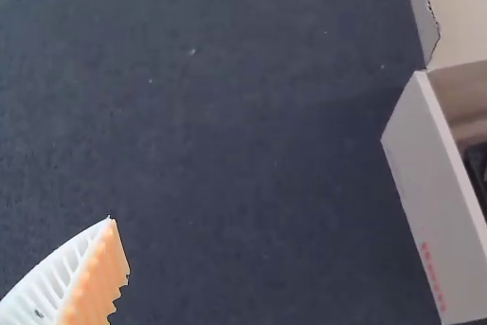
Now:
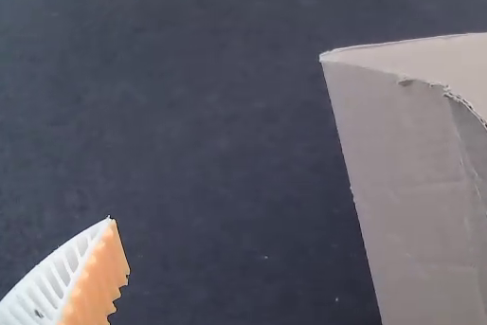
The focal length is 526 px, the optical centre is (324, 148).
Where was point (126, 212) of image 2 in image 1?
[212, 3]
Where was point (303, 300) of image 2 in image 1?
[357, 68]
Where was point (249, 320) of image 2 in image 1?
[311, 80]
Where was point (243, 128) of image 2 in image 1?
out of view
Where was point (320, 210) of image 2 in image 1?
[371, 6]
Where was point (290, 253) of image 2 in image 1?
[346, 33]
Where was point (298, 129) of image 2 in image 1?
out of view
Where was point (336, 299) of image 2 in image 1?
[384, 70]
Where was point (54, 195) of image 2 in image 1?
out of view
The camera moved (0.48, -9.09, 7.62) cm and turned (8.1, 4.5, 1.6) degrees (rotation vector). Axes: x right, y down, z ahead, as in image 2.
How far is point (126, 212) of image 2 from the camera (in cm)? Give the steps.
Match in image 1: (212, 3)
Lens distortion: too large to triangulate
Estimated depth ~ 29.3 cm
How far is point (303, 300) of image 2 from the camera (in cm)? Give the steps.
Match in image 1: (357, 68)
Lens distortion: too large to triangulate
Estimated depth ~ 28.6 cm
